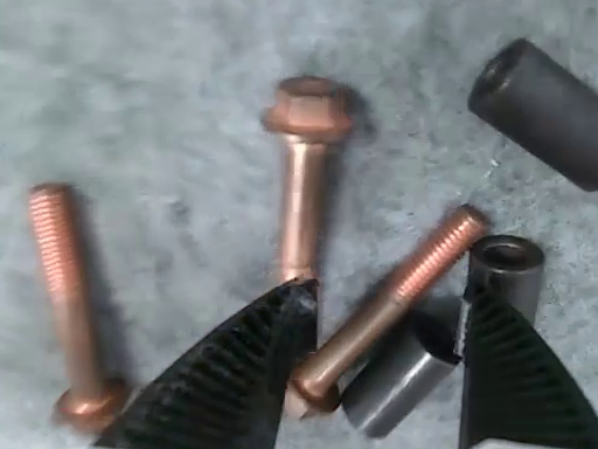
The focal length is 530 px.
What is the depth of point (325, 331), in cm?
15.6
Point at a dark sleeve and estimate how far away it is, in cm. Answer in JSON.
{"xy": [558, 114], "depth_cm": 10.9}
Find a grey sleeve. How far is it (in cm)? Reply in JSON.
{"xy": [395, 386], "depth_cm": 14.4}
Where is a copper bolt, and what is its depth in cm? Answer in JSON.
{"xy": [389, 294], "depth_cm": 14.0}
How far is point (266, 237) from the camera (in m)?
0.144
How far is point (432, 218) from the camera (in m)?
0.137
